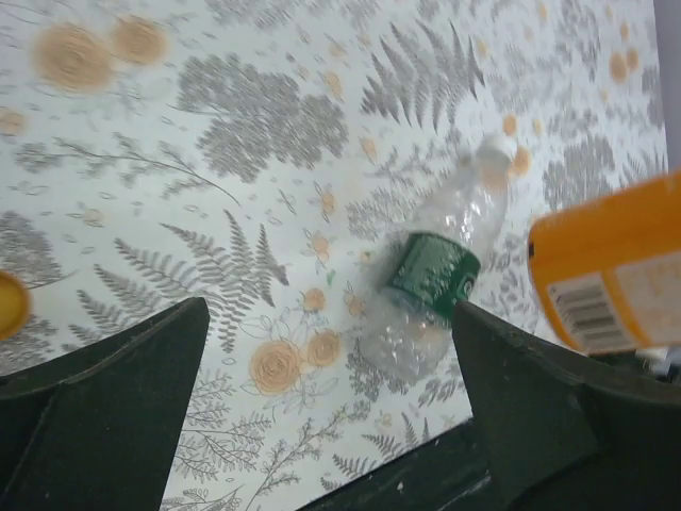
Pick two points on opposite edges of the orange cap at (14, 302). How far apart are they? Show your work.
True size ≈ 3.1 cm
Edge pixels: (14, 278), (14, 333)
Size in pixels = 333 - 278 = 55 px
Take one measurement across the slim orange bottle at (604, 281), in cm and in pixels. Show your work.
True size ≈ 6.1 cm
Edge pixels: (604, 197), (604, 351)
Size in pixels = 351 - 197 = 154 px
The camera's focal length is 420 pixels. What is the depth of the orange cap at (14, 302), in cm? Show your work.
Distance = focal length · true size / size in pixels = 420 · 3.1 / 55 = 23.7 cm
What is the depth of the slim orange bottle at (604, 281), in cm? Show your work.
Distance = focal length · true size / size in pixels = 420 · 6.1 / 154 = 16.6 cm
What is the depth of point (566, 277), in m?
0.161
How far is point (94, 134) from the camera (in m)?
0.253
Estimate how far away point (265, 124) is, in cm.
30.5
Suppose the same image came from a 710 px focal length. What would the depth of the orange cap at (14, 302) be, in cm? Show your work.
Distance = focal length · true size / size in pixels = 710 · 3.1 / 55 = 40.0 cm
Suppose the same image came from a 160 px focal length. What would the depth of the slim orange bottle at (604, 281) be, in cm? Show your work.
Distance = focal length · true size / size in pixels = 160 · 6.1 / 154 = 6.3 cm
